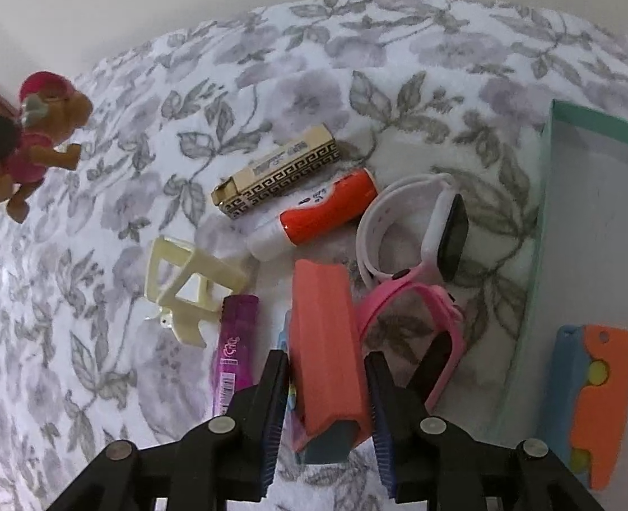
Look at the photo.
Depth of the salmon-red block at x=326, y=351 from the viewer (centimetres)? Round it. Maybe 10 centimetres.
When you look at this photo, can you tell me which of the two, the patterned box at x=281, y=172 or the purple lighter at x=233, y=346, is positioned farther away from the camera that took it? I'd go with the patterned box.
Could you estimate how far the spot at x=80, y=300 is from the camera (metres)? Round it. About 0.24 metres from the camera.
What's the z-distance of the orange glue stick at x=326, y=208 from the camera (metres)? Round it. Roughly 0.17 metres.
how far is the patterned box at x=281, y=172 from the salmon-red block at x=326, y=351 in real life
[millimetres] About 125 millimetres apart.
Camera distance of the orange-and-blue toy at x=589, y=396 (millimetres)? 95 millimetres from the camera.
